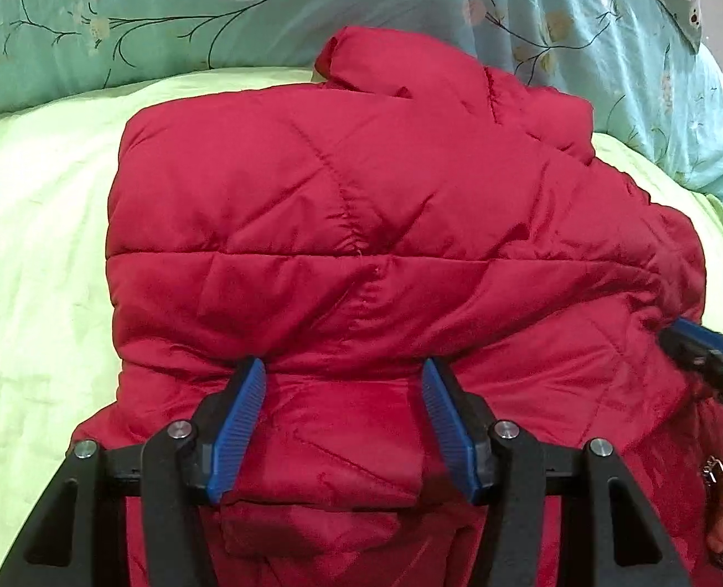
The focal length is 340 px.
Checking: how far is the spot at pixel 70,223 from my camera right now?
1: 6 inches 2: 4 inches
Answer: 1
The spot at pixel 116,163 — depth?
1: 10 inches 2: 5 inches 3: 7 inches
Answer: 3
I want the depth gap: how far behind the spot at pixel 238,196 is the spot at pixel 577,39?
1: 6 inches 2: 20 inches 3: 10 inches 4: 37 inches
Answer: 1
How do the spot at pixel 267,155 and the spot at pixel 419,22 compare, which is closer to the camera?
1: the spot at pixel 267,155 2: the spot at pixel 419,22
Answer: 1
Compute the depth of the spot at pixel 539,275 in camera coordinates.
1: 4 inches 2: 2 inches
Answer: 1
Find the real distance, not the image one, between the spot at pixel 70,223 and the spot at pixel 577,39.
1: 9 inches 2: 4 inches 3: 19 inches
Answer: 3
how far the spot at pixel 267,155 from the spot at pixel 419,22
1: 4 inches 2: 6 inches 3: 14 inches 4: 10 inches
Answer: 4
